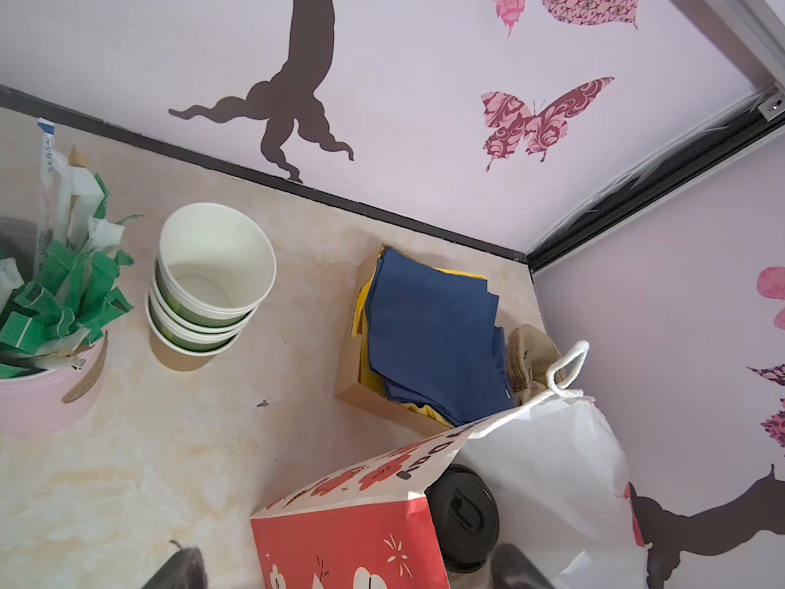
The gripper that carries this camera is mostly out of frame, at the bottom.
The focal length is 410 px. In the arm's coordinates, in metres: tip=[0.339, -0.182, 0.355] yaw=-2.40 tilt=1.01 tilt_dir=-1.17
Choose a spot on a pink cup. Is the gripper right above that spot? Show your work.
Pink cup: at (24, 391)
Spot straight below the gripper: (160, 562)
Gap right in the picture ≈ -0.108 m
Gap up in the picture ≈ 0.088 m
Picture right, in the arm's axes = (cos(yaw), sin(yaw)) = (cos(-2.40), sin(-2.40)) = (-0.737, -0.675)
Picture up, in the arm's axes = (-sin(yaw), cos(yaw)) = (0.675, -0.737)
Move = gap right · picture right + gap up · picture up = -0.108 · (-0.737, -0.675) + 0.088 · (0.675, -0.737) = (0.139, 0.008) m
Goal = tip + move = (0.339, -0.182) + (0.139, 0.008) = (0.478, -0.174) m
Distance to move = √(0.139² + 0.008²) = 0.139 m
Lined up (within 0.02 m)? 0.139 ≥ 0.02, so no
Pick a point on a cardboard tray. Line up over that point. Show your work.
Cardboard tray: at (384, 404)
Spot straight below the gripper: (160, 562)
Gap right in the picture ≈ 0.220 m
Gap up in the picture ≈ 0.158 m
Picture right, in the arm's axes = (cos(yaw), sin(yaw)) = (cos(-2.40), sin(-2.40)) = (-0.737, -0.675)
Picture up, in the arm's axes = (-sin(yaw), cos(yaw)) = (0.675, -0.737)
Move = gap right · picture right + gap up · picture up = 0.220 · (-0.737, -0.675) + 0.158 · (0.675, -0.737) = (-0.055, -0.265) m
Goal = tip + move = (0.339, -0.182) + (-0.055, -0.265) = (0.284, -0.447) m
Distance to move = √((-0.055)² + (-0.265)²) = 0.271 m
Already lined up (within 0.02 m)? 0.271 ≥ 0.02, so no
